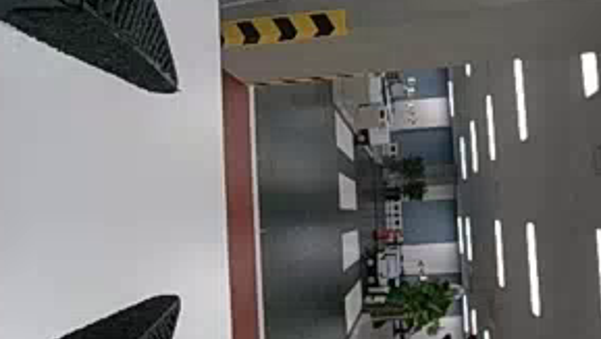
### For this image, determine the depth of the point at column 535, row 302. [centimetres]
Close to 571.0 cm.

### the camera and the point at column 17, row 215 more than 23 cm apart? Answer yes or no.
yes

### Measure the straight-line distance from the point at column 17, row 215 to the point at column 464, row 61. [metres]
It comes to 2.739 m.

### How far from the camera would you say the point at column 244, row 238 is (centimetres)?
About 301.0 cm from the camera.

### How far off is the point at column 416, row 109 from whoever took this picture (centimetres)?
It's roughly 1117.7 cm from the lens.

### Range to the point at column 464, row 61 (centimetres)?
It's about 270.3 cm away.

